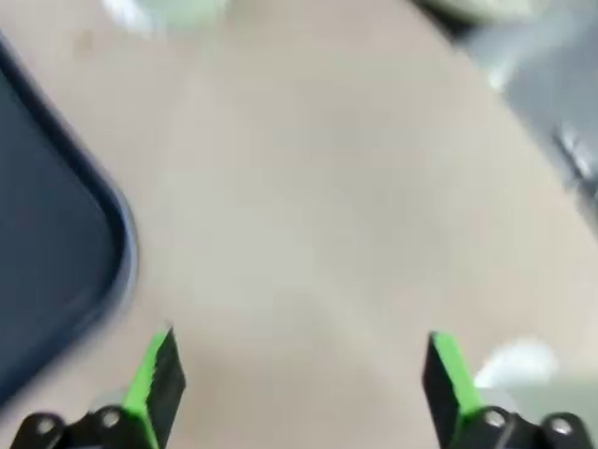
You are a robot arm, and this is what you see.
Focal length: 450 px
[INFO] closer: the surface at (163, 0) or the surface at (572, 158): surface at (163, 0)
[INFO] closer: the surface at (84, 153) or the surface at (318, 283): surface at (84, 153)
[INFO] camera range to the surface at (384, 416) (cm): 26
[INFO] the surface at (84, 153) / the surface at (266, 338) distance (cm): 14
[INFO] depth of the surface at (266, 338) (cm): 25
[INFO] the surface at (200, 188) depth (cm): 25
